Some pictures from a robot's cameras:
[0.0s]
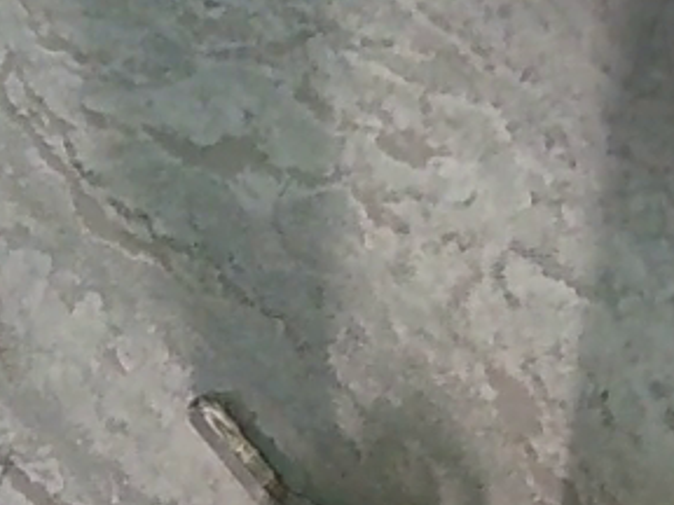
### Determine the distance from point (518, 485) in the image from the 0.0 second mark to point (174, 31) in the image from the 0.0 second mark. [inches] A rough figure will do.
Approximately 2 inches.

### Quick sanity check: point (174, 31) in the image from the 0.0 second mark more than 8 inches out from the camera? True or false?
False.

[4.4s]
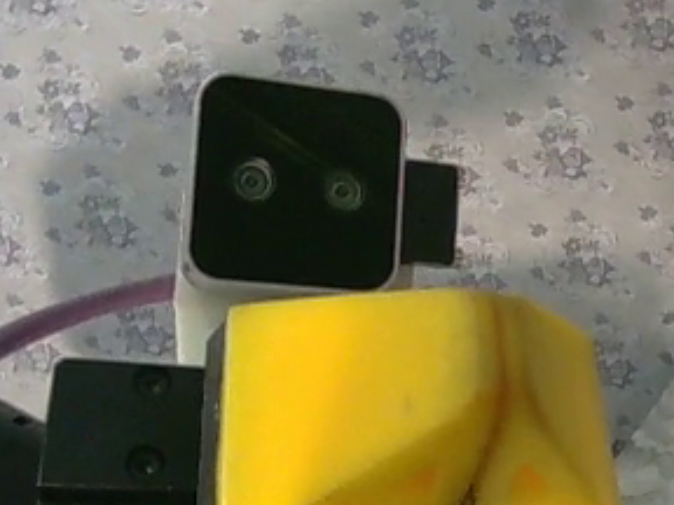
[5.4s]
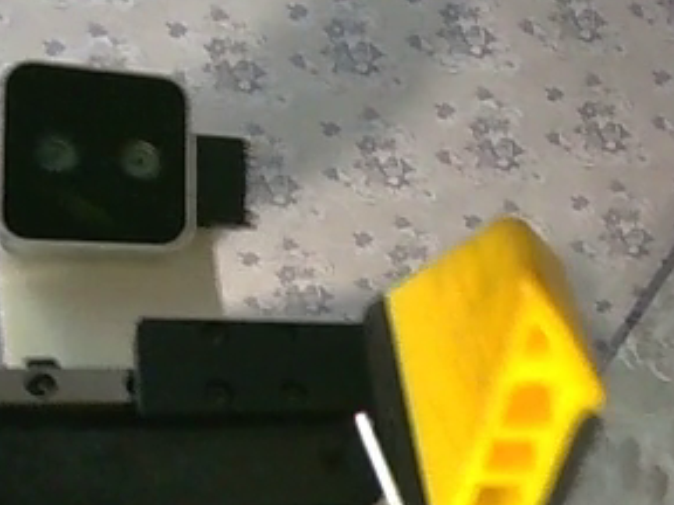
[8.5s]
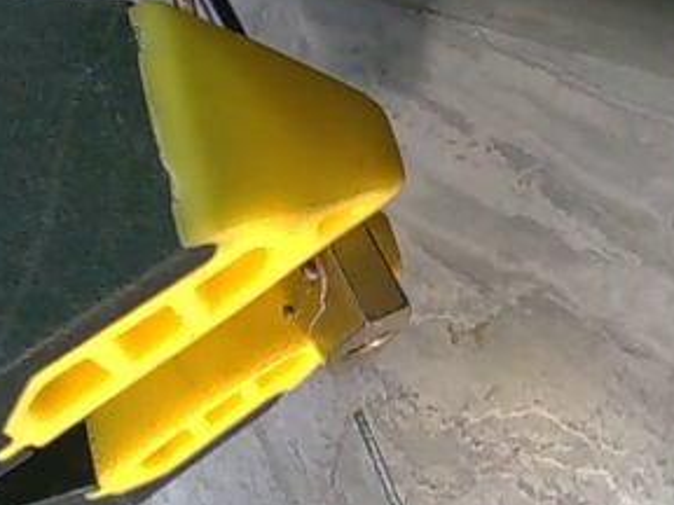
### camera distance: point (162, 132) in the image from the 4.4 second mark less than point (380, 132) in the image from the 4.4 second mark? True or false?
False.

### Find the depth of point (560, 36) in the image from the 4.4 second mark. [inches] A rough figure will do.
Estimated at 27 inches.

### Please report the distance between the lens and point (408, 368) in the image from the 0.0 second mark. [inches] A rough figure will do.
Approximately 4 inches.

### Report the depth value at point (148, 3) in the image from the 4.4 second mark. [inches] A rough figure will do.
It's about 27 inches away.

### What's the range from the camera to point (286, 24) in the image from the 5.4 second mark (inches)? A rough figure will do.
Roughly 27 inches.

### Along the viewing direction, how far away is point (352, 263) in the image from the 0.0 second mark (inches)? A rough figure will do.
I'd say 4 inches.

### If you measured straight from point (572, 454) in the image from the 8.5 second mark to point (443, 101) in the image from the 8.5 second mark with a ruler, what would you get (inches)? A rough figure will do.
My estimate is 3 inches.

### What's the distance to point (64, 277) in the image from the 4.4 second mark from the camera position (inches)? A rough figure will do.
About 28 inches from the camera.

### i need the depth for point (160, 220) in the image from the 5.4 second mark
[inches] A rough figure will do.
Somewhere near 9 inches.

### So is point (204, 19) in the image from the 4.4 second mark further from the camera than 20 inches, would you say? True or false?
True.

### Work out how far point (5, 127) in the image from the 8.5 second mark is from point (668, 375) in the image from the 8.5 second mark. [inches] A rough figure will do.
approx 4 inches

